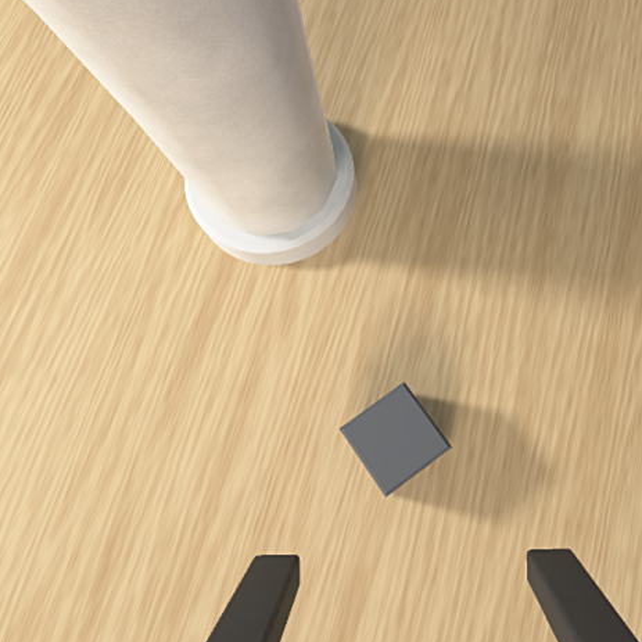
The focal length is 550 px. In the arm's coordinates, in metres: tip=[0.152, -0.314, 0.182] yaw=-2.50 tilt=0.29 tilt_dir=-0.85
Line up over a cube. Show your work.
Cube: at (395, 438)
Where the gripper would land: (412, 528)
Gap right in the picture ≈ -0.006 m
Gap up in the picture ≈ 0.038 m
Picture right, in the arm's axes = (cos(yaw), sin(yaw)) = (cos(-2.50), sin(-2.50)) = (-0.801, -0.598)
Picture up, in the arm's axes = (-sin(yaw), cos(yaw)) = (0.598, -0.801)
Move = gap right * picture right + gap up * picture up = -0.006 * (-0.801, -0.598) + 0.038 * (0.598, -0.801) = (0.028, -0.027) m
Goal = tip + move = (0.152, -0.314) + (0.028, -0.027) = (0.180, -0.341) m
Distance to move = sqrt(0.028^2 + (-0.027)^2) = 0.039 m
Lined up before the move (within 0.02 m)? 0.039 >= 0.02, so no
